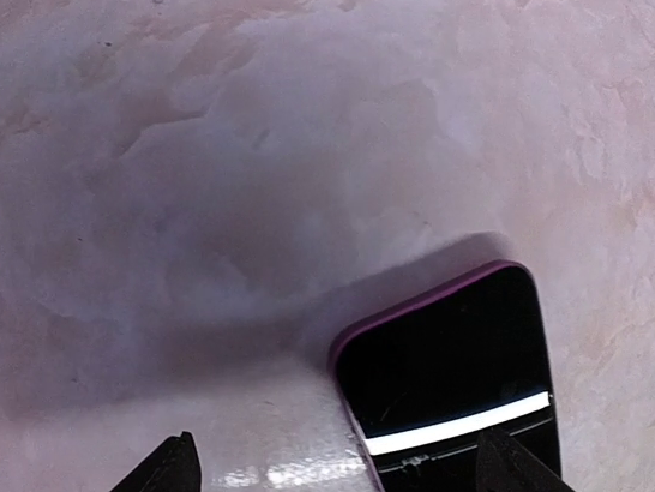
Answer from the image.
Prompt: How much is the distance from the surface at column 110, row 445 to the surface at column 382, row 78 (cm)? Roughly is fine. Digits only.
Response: 14

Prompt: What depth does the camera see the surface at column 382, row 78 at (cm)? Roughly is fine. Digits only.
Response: 12

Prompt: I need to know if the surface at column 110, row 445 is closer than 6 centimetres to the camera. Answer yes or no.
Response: No.

